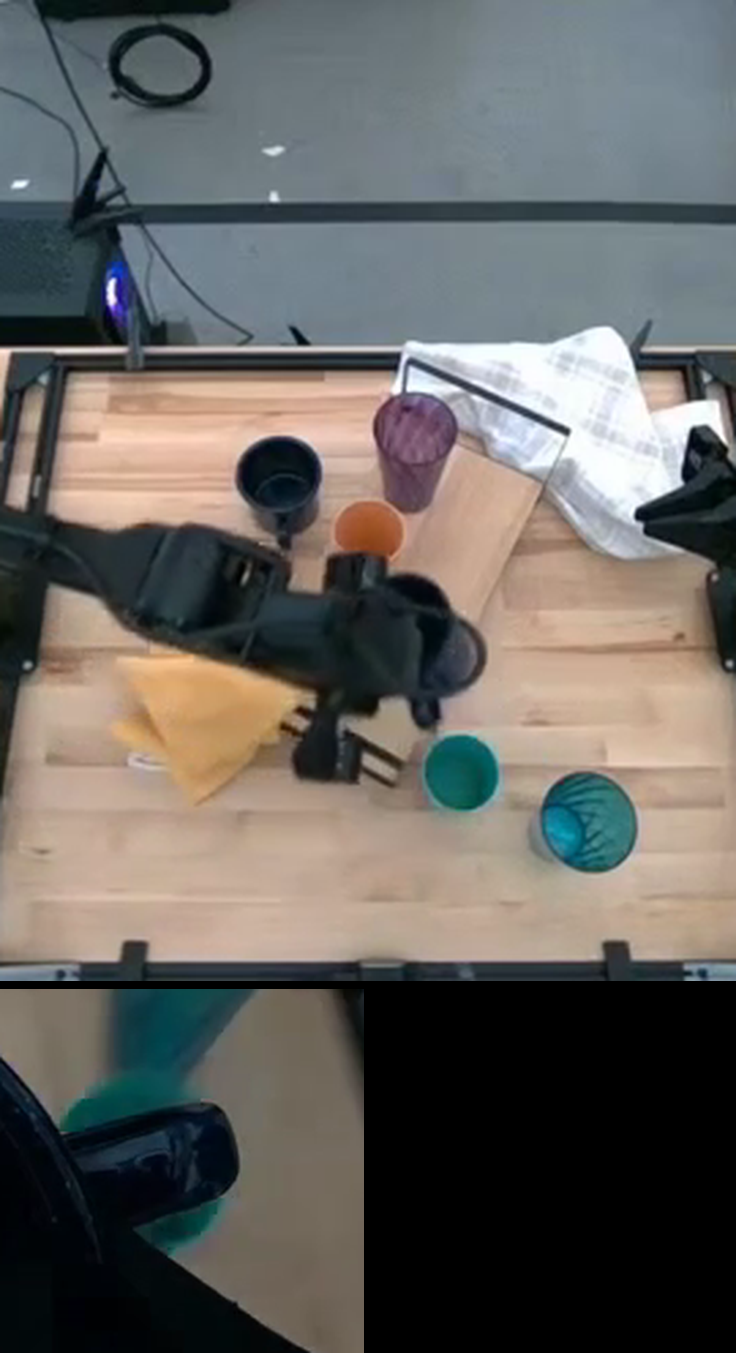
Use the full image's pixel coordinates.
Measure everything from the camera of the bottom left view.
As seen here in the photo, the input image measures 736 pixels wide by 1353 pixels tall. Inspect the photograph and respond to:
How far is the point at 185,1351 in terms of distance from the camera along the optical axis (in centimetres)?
6.8

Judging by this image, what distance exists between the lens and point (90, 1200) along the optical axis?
0.304ft

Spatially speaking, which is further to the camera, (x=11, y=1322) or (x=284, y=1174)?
(x=284, y=1174)

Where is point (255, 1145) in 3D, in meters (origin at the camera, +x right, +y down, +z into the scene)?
(0.043, -0.016, 0.438)

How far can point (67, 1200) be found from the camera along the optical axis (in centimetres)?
9.1

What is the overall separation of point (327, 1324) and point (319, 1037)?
0.186 meters

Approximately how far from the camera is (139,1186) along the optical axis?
12.0cm

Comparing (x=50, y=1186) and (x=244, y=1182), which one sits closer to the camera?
(x=50, y=1186)

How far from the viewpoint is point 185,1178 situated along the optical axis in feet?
0.402

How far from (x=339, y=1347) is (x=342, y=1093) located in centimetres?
15.9

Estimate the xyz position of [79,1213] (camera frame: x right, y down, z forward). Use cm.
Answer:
(-1.4, 0.6, 9.1)

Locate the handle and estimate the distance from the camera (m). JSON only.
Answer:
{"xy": [164, 1161], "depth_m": 0.121}

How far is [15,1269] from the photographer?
84mm

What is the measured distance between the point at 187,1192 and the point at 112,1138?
1.6 cm

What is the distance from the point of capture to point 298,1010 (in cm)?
47.8

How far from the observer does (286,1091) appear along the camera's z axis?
0.456 m

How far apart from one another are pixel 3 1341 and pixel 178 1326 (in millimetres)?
19

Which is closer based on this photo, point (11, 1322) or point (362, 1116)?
point (11, 1322)
